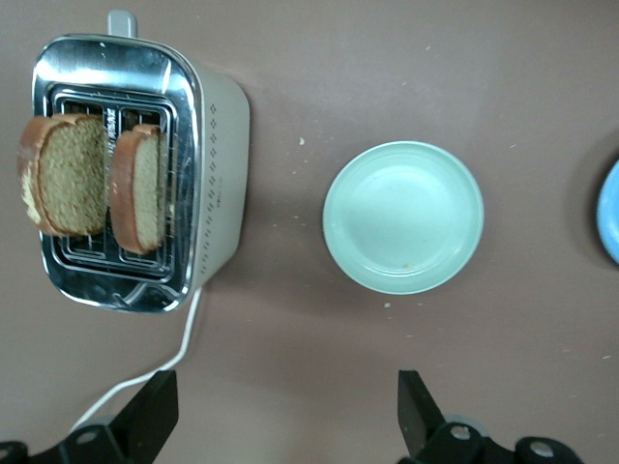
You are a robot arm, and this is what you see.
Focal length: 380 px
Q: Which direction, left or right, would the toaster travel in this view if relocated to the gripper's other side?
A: right
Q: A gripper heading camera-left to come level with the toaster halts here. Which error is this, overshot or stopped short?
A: stopped short
